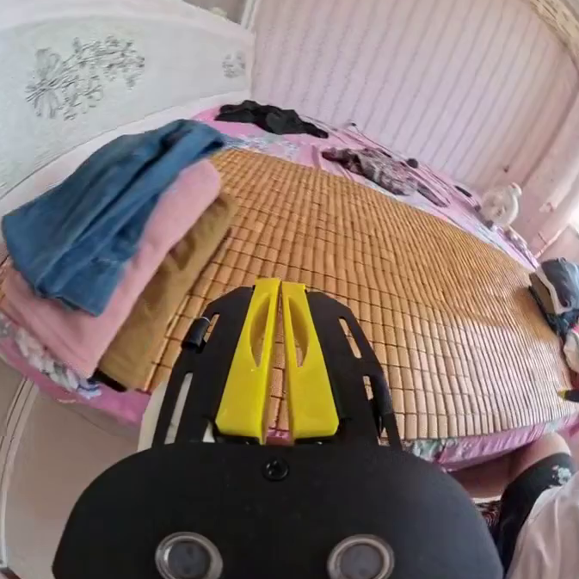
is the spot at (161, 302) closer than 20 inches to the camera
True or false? True.
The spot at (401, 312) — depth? Close to 16.1 inches.
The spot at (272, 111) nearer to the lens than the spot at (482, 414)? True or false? False.
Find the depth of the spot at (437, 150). Estimated at 54.9 inches.
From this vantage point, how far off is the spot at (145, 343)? It's roughly 8.8 inches from the lens.
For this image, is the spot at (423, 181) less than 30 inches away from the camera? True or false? False.
